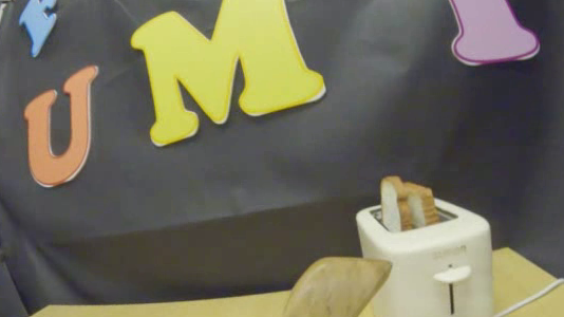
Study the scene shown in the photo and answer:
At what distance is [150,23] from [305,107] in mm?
432

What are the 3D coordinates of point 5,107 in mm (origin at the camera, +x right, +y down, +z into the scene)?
(-911, -270, 885)

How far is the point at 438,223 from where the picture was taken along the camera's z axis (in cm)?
33.4

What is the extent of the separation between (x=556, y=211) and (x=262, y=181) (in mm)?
508

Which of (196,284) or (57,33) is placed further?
(57,33)

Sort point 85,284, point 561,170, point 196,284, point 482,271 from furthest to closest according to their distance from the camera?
1. point 85,284
2. point 196,284
3. point 561,170
4. point 482,271

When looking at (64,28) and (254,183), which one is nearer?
(254,183)

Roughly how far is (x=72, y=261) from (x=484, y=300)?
0.923 meters

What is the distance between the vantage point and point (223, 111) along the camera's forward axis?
2.010 ft

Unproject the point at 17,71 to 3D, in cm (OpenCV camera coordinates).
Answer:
(-87.4, -40.7, 89.1)

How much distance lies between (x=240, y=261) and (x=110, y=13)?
766 millimetres

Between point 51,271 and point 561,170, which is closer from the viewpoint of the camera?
point 561,170

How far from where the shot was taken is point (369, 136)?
524 millimetres

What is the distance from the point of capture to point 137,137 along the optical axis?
0.687m

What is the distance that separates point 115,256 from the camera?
710mm

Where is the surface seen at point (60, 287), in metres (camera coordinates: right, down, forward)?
(-0.659, 0.385, 0.799)

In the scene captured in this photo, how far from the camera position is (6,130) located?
869 millimetres

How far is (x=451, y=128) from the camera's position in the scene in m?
0.486

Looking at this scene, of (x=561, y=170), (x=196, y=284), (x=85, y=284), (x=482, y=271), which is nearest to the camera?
(x=482, y=271)

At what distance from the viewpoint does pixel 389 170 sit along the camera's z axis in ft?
1.714

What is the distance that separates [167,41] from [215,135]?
0.875 ft

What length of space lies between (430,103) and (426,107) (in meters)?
0.010

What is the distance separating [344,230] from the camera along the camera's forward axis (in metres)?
0.555
